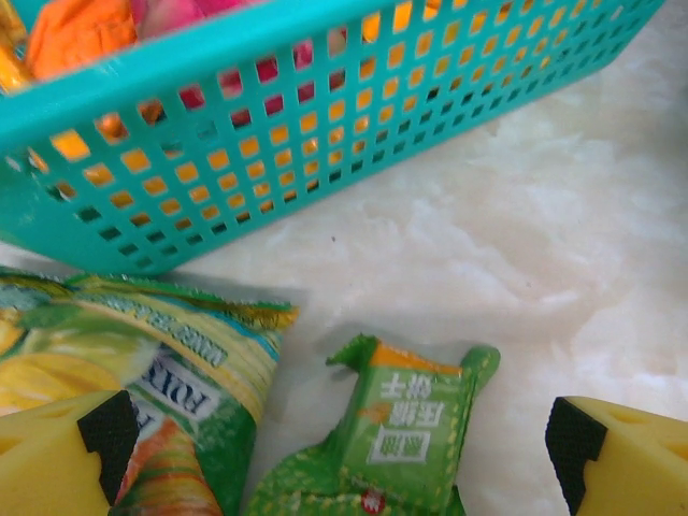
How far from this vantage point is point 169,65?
8.7 centimetres

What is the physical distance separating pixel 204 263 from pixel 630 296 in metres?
0.17

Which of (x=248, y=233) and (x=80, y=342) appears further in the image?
(x=248, y=233)

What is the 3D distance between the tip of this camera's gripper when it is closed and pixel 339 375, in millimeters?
61

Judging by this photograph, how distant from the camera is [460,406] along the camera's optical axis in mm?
129

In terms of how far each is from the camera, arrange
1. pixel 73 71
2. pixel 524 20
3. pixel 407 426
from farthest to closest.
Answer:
1. pixel 524 20
2. pixel 407 426
3. pixel 73 71

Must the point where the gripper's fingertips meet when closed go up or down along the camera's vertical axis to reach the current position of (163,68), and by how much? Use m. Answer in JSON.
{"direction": "up", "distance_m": 0.074}

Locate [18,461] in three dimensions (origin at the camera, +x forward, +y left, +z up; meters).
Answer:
(0.063, 0.048, -0.030)

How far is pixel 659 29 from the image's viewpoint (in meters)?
0.24

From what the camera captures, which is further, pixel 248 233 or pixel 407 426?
pixel 248 233

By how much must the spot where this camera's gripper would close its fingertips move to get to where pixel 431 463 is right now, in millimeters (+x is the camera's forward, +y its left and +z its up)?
(26, -26, -23)

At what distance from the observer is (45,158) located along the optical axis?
0.10m

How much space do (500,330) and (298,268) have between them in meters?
0.08

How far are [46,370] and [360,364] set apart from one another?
10.2 cm

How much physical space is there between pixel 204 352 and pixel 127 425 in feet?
0.15

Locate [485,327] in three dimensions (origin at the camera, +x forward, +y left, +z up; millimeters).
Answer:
(159, -56, -25)

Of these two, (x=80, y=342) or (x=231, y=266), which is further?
(x=231, y=266)

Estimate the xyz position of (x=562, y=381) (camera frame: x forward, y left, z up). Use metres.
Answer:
(0.146, -0.079, -0.042)

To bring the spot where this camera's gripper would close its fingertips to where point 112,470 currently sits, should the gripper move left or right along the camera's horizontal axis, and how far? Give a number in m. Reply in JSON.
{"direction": "left", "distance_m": 0.047}

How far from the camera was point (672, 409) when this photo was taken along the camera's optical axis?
0.453 ft

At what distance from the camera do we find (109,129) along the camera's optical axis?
0.10 meters

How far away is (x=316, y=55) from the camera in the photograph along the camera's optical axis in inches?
4.45

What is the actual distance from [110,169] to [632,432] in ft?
0.43

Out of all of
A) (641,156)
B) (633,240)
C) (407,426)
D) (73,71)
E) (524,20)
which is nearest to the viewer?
(73,71)

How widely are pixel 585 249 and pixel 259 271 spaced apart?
0.447 feet

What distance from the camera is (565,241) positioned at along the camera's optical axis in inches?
6.92

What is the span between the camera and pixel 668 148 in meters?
0.20
